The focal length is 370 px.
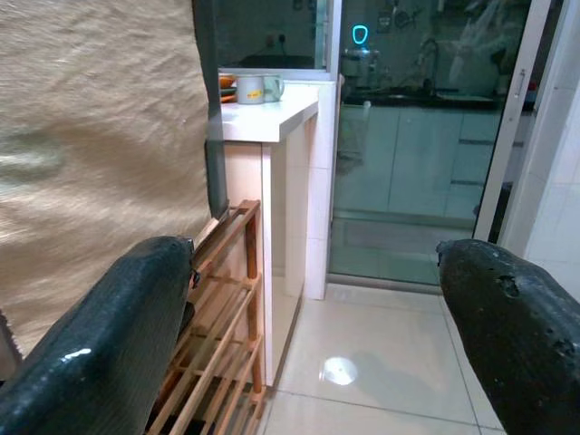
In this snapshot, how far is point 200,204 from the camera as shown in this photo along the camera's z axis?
0.513m

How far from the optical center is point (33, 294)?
0.889 feet

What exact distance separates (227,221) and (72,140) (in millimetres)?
399

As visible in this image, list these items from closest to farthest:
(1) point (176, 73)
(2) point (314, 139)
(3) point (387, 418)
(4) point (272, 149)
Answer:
(1) point (176, 73) < (4) point (272, 149) < (3) point (387, 418) < (2) point (314, 139)

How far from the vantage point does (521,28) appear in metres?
1.017

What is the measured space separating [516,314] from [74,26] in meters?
0.332

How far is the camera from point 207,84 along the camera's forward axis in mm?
500

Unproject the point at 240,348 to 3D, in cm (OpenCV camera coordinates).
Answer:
(-10.7, 29.8, 80.9)

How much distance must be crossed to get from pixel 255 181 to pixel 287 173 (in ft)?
0.469

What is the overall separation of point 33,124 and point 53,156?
0.026m

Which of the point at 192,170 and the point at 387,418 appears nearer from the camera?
the point at 192,170

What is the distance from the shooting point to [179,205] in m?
0.453

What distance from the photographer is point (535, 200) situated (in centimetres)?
103.7

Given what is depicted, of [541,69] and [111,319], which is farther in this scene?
[541,69]

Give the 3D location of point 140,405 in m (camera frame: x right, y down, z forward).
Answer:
(-0.028, 0.036, 0.069)

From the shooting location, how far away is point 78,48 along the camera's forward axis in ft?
0.916

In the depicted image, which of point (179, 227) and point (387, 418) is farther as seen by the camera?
point (387, 418)

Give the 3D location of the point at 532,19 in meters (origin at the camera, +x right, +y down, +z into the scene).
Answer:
(0.656, -0.523, 0.975)

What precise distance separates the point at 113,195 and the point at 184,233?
142 mm

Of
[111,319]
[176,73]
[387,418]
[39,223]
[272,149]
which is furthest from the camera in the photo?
[387,418]

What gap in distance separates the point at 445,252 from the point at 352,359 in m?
1.055

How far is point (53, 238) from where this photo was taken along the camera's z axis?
0.274 meters

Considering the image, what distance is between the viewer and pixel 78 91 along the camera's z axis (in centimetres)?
28.1
